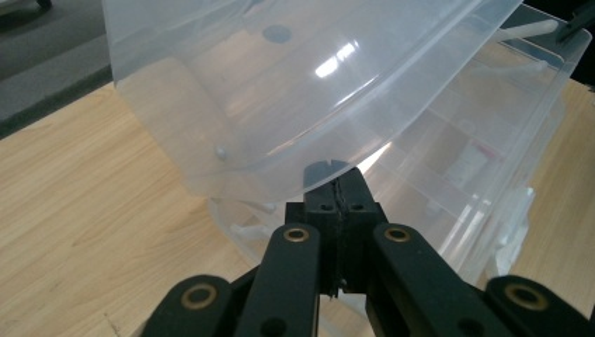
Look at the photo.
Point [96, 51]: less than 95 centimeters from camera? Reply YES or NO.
NO
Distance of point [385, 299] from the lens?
7 centimeters, roughly.
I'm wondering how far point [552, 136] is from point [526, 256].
Estimated: 19 centimeters.
